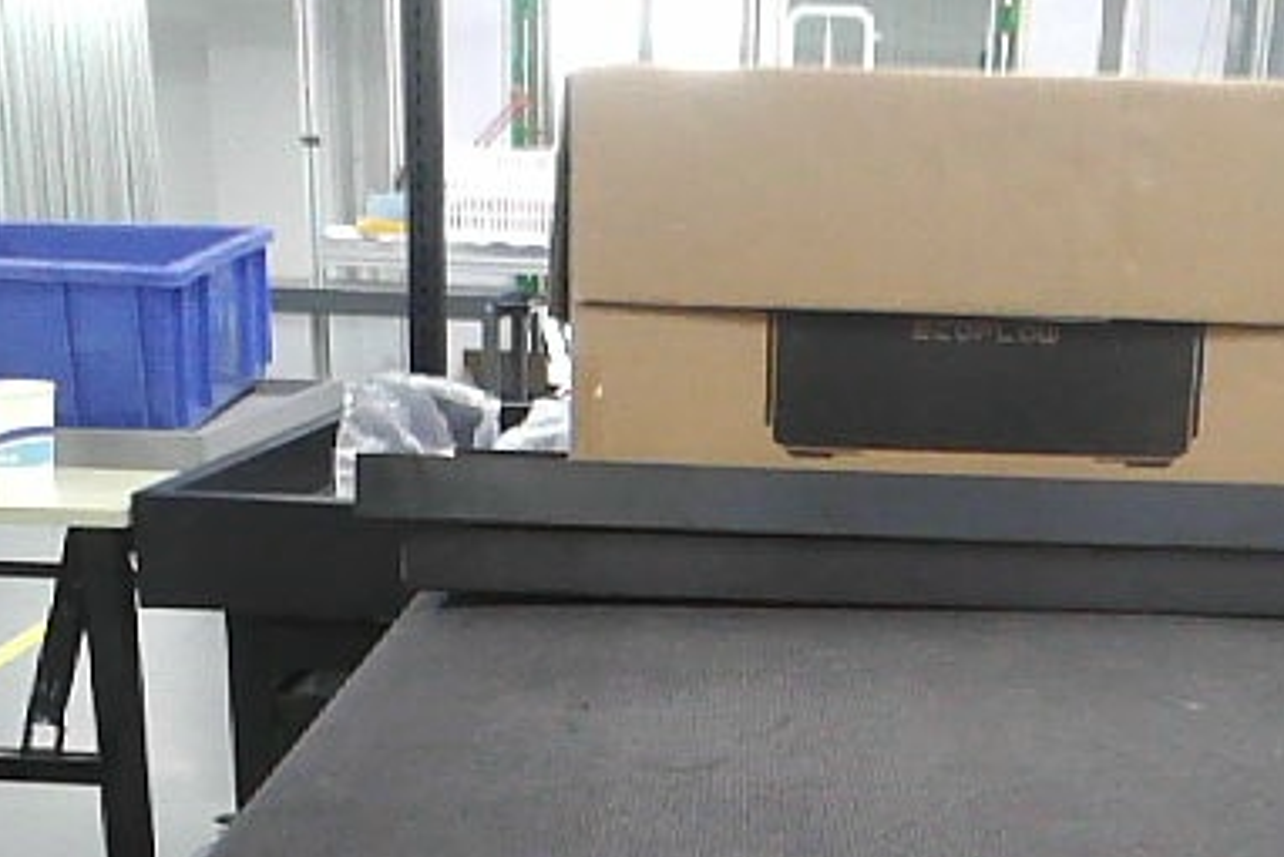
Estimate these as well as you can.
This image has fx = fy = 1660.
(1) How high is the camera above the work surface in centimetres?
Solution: 24.2 centimeters
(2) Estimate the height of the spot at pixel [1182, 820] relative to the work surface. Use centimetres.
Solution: 0.0 centimeters
